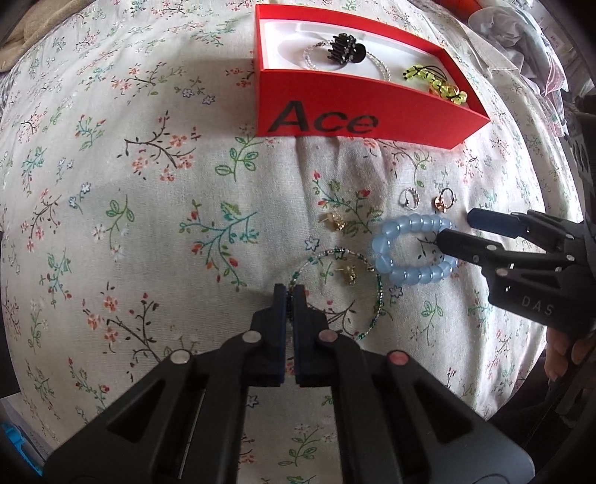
### camera to the red box at <357, 123> distance pls
[mm] A rough figure will do.
Seen from the camera, the red box at <357, 123> lies at a depth of 132 mm.

### Let me check the distance from point <285, 120> to the red box at <357, 123>. [mm] A rough figure will do.
Measured in 3D, the distance from point <285, 120> to the red box at <357, 123> is 47 mm.

### Less than 63 mm between the lens and point <347, 103>? Return a boolean.
false

### Taking depth into account, what's the distance between point <333, 113> and point <471, 224> (mm)? A rough figure will do.
As the crow flies, point <333, 113> to point <471, 224> is 148 mm.

